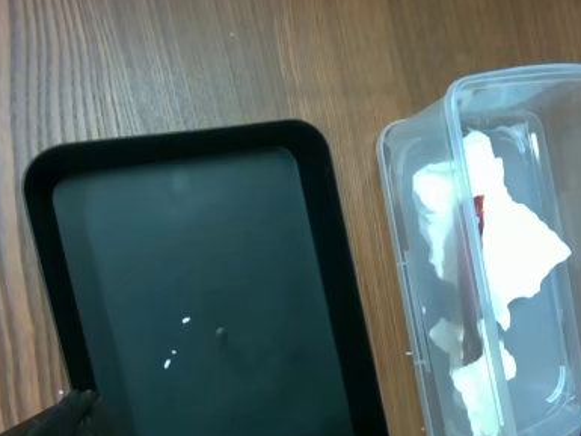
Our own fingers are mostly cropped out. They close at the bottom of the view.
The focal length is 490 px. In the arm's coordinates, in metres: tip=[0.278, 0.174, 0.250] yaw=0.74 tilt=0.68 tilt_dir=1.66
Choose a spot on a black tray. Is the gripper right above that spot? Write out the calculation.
Black tray: at (186, 221)
Spot straight below the gripper: (173, 316)
Offset right in the image ≈ 0.006 m
Offset up in the image ≈ 0.066 m
Image right, in the arm's axes = (cos(yaw), sin(yaw)) = (cos(0.74), sin(0.74)) = (0.738, 0.674)
Image up, in the arm's axes = (-sin(yaw), cos(yaw)) = (-0.674, 0.738)
Move = offset right × image right + offset up × image up = 0.006 × (0.738, 0.674) + 0.066 × (-0.674, 0.738) = (-0.040, 0.053) m
Goal = tip + move = (0.278, 0.174) + (-0.040, 0.053) = (0.238, 0.227) m
Distance to move = √((-0.040)² + 0.053²) = 0.066 m
Lined up (within 0.02 m)? 0.066 ≥ 0.02, so no
